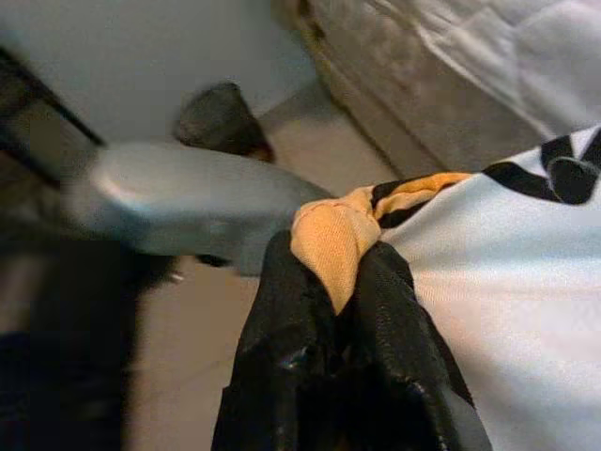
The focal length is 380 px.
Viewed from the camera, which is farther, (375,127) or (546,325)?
(375,127)

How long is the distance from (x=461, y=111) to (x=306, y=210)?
1.319 feet

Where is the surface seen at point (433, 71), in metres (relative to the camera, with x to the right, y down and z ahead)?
(0.151, -0.171, 0.429)

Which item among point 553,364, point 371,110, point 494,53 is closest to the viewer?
point 553,364

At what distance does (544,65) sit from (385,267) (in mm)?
280

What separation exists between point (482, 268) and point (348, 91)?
0.941 m

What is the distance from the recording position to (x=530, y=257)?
0.080 metres

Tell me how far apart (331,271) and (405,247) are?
3.1 centimetres

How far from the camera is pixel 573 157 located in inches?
3.23

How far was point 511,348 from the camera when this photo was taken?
0.238 feet

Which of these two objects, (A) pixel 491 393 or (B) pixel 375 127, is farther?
(B) pixel 375 127

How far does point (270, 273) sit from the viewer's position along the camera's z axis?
73mm

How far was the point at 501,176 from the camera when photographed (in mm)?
85

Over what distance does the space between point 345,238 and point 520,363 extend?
40 mm

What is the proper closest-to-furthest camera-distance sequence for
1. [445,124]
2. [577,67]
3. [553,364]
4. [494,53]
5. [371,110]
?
[553,364] < [577,67] < [494,53] < [445,124] < [371,110]

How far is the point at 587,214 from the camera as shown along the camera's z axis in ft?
0.249

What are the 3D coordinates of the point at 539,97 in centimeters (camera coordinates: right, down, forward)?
(17.7, -9.3, 27.9)

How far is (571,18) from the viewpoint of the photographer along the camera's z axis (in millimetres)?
246

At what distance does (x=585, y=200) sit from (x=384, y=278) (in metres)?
0.045

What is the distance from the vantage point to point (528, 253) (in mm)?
80

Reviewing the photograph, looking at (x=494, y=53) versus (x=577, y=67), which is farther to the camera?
(x=494, y=53)

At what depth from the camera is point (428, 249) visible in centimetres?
9.0

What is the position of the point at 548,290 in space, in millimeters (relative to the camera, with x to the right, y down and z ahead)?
(50, 13, 76)
